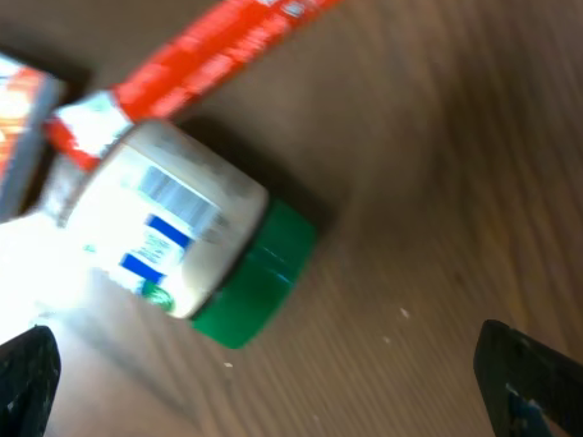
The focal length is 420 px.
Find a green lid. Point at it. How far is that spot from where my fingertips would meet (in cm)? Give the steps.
Where the fingertips would meet: at (258, 361), depth ≈ 9.5 cm
Green lid: at (242, 306), depth ≈ 15.7 cm
Forward = object depth - fingertip depth = 15.7 - 9.5 = 6.2 cm
Right of the fingertips ≈ -0.6 cm
Down from the fingertips ≈ 0.2 cm
Distance = √(forward² + right² + down²) = √(6.2² + (-0.6)² + 0.2²) = 6.2 cm
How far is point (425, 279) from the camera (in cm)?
22.6
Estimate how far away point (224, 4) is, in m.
0.192
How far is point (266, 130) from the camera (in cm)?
21.0
